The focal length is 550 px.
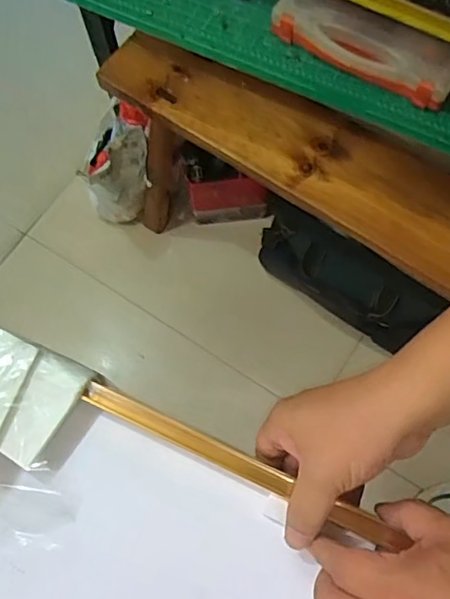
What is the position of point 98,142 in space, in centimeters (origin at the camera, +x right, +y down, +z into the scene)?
(-26.5, -32.6, 118.0)

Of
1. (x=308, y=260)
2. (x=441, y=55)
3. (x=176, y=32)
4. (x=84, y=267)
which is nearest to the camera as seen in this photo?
(x=441, y=55)

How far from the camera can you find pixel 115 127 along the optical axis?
120.8 centimetres

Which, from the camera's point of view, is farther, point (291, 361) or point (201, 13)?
point (291, 361)

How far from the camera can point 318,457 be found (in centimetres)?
33.7

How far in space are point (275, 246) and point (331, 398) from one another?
2.997ft

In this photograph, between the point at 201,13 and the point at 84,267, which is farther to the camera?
the point at 84,267

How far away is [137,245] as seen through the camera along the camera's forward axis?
136.7 centimetres

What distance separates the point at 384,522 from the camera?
0.37 m

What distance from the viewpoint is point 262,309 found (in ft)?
4.13

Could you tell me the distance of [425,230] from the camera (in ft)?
2.84

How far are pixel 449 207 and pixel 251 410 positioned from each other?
0.60 meters

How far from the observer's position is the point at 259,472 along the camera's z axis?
1.273ft

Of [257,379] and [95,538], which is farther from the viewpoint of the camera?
[257,379]

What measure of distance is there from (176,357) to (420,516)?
0.93 metres

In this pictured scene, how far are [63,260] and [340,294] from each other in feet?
2.16

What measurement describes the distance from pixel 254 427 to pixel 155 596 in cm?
84.8

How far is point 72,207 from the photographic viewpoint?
4.738ft

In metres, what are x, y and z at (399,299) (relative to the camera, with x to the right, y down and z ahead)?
(0.351, 0.001, 1.119)

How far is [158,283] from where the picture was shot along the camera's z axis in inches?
51.10

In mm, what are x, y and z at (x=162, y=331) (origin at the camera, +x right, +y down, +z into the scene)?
(-142, 73, 1253)

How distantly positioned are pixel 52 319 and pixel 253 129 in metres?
0.62

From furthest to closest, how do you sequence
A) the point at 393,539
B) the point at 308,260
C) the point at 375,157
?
1. the point at 308,260
2. the point at 375,157
3. the point at 393,539
